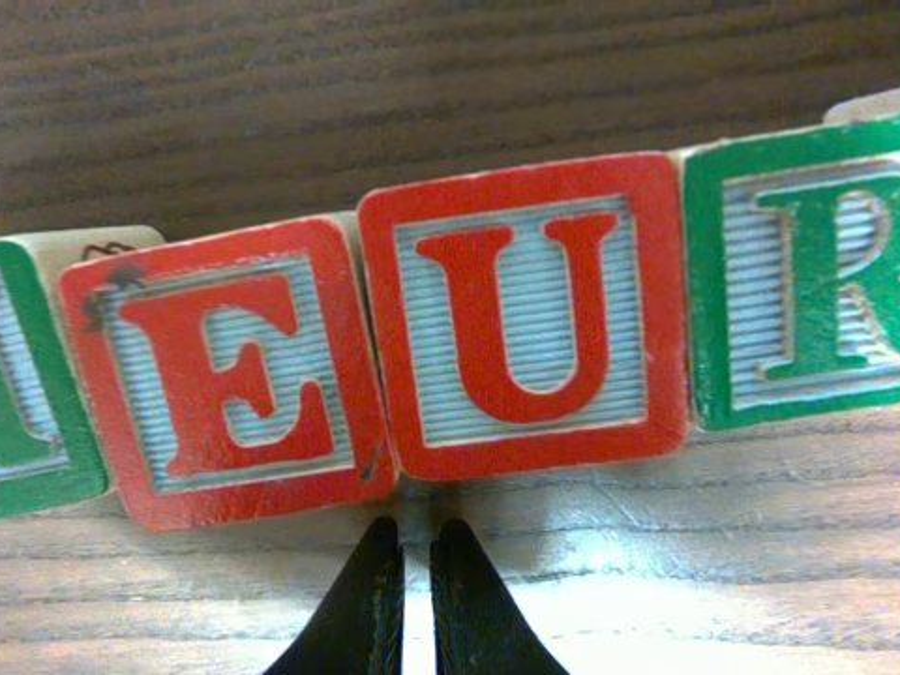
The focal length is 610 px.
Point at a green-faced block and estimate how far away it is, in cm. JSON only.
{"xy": [848, 216], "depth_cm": 5.6}
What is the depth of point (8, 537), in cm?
10.2
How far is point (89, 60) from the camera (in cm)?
8.5
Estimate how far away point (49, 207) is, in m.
0.090
